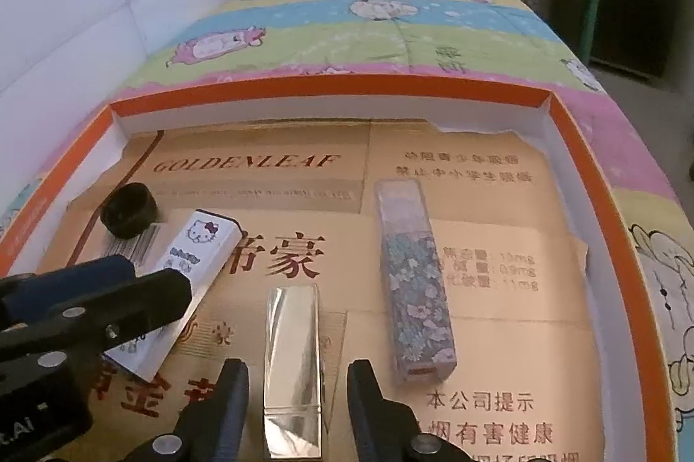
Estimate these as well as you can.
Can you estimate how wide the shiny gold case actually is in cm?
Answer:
2 cm
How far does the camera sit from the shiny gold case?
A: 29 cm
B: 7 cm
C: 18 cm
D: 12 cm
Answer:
D: 12 cm
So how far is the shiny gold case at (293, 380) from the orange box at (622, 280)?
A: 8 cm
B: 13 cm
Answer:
B: 13 cm
